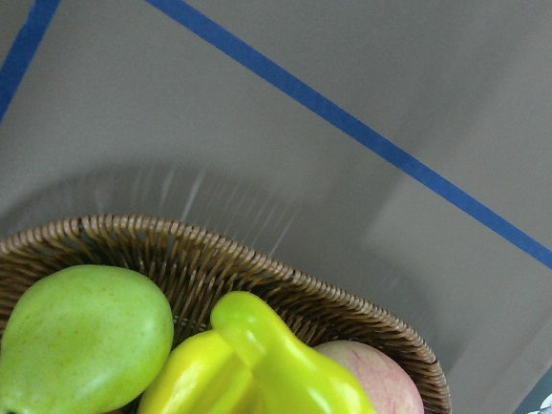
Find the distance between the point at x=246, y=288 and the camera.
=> 25.4 cm
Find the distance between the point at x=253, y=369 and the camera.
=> 14.6 cm
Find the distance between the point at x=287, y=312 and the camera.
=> 26.7 cm
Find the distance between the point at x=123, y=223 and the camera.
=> 20.2 cm
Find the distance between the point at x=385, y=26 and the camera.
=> 23.8 cm
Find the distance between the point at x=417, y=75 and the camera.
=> 24.8 cm
